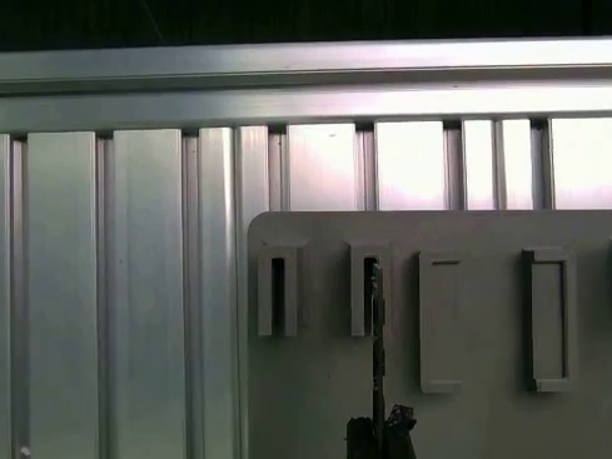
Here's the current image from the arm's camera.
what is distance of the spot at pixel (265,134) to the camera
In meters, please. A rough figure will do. 0.22 m
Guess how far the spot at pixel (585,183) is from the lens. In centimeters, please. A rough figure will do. 21 cm
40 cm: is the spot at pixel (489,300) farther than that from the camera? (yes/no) No
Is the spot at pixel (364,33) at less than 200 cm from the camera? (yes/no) Yes
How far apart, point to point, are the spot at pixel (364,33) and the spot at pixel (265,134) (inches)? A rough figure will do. 33 in
